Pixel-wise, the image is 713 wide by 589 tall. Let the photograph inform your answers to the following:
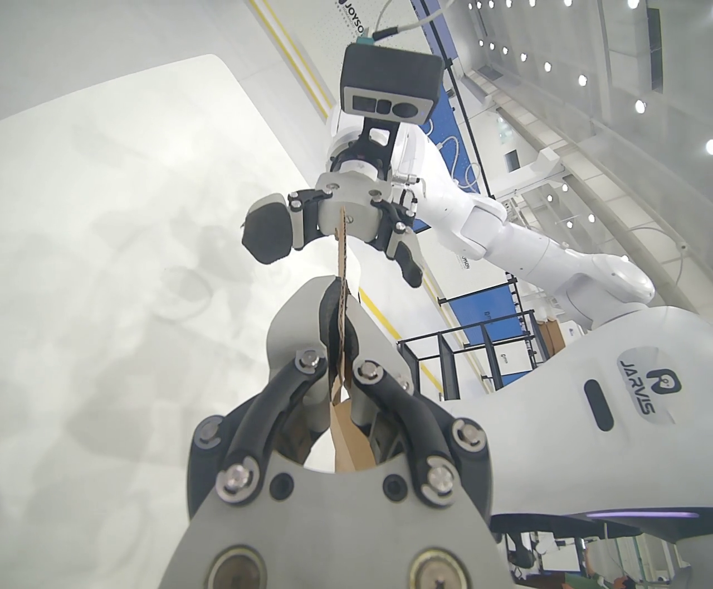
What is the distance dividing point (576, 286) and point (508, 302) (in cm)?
370.0

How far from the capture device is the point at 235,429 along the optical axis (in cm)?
7.5

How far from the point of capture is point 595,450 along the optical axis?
314mm

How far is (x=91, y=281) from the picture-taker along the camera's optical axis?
23.9 centimetres

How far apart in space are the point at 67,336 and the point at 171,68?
16.66 inches

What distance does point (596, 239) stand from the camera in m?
4.106

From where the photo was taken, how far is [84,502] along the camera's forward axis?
18.8 centimetres

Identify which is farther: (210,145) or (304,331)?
(210,145)

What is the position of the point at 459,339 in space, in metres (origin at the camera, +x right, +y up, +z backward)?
(1.691, -0.566, -3.758)

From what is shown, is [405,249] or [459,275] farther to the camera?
[459,275]

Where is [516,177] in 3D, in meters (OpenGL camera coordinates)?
(3.221, 2.226, -4.728)

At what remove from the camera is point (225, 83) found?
0.488 meters

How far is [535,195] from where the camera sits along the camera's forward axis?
4.891 meters

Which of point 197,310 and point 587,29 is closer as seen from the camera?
point 197,310

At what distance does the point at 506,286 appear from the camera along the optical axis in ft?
11.688

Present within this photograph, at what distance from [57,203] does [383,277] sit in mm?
2451

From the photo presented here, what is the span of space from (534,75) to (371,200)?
22.231 ft
